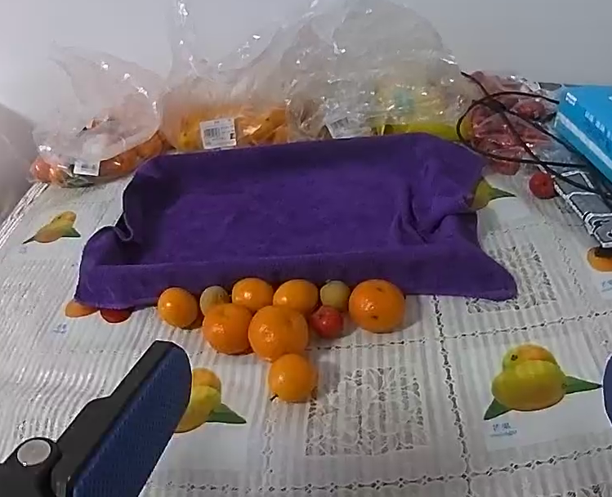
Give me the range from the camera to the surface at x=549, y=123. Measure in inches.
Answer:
21.2in.
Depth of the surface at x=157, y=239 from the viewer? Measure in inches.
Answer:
20.3in.
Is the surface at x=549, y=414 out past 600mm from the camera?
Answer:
No.
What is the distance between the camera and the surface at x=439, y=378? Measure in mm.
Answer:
338mm.
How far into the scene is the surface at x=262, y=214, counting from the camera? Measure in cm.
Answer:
52.1cm.
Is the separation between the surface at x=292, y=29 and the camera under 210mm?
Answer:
No.
